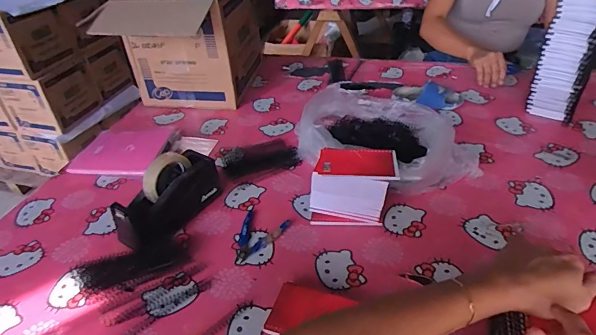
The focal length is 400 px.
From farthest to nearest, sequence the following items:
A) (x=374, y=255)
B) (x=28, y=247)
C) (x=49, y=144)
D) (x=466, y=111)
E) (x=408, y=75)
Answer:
(x=49, y=144) → (x=408, y=75) → (x=466, y=111) → (x=28, y=247) → (x=374, y=255)

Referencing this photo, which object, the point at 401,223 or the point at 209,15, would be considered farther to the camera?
the point at 209,15

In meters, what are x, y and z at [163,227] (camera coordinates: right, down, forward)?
(-0.251, 0.112, 0.741)

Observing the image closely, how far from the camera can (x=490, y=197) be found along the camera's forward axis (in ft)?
2.55

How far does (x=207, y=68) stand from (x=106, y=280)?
0.64 meters

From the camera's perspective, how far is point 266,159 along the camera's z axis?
94.7 cm

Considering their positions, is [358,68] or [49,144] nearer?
[358,68]

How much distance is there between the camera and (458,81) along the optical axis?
1.21 metres

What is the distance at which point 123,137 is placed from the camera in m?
0.96

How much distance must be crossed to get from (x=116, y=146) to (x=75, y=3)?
1.64 metres

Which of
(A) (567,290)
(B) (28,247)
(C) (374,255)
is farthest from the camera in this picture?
(B) (28,247)

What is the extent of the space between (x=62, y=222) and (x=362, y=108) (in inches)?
28.03

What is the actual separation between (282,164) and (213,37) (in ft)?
1.28

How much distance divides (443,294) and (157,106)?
1.03m

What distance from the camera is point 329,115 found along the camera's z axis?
3.355 ft

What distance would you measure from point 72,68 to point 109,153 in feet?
5.04

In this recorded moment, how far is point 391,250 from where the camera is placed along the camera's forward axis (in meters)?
0.69

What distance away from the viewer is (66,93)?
7.032ft

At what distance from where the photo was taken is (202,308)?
620 millimetres

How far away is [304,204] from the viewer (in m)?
0.80

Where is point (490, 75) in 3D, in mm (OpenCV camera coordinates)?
(523, -252, 1083)

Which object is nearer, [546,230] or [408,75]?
[546,230]

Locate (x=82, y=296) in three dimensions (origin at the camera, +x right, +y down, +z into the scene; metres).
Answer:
(-0.353, 0.212, 0.654)
